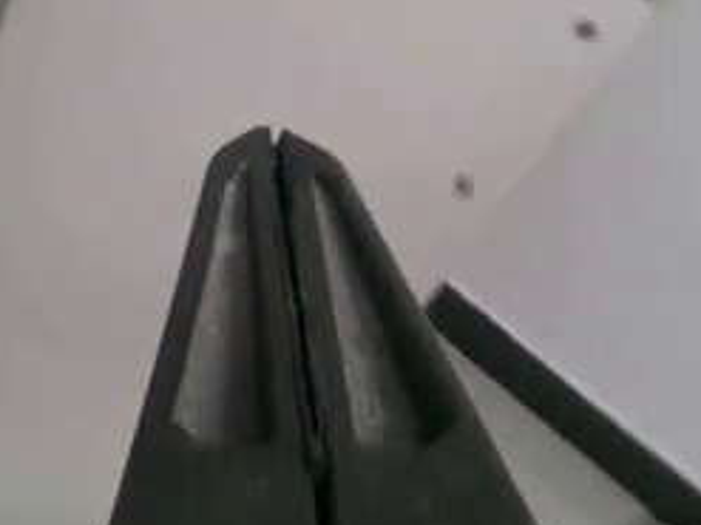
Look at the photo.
Q1. Checking: how far is the surface at x=566, y=279 from my camera right now? [meters] Just the number.
A1. 1.46

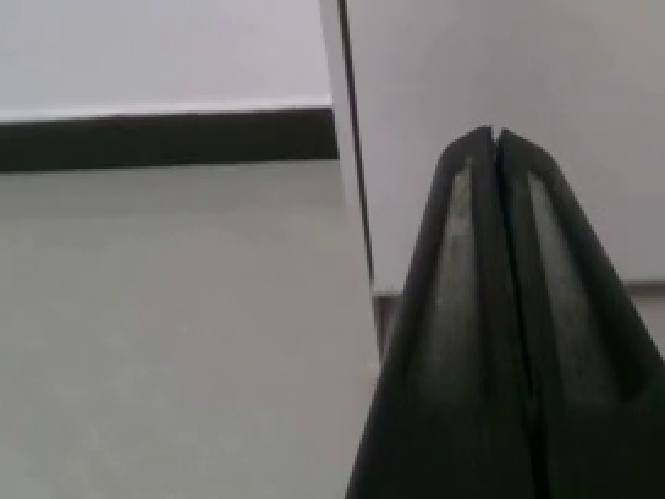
Q2. Checking: how far is the surface at x=118, y=368 from my camera right now? [meters] Just the number.
A2. 0.62

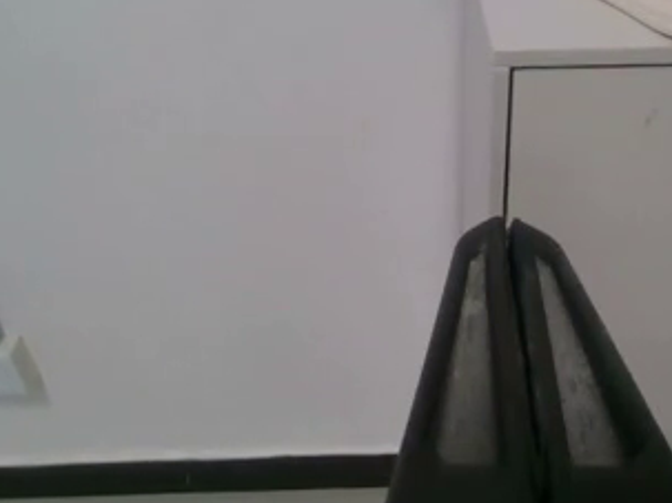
Q3. Checking: how far is the surface at x=134, y=200 from my camera right now? [meters] Just the number.
A3. 0.70

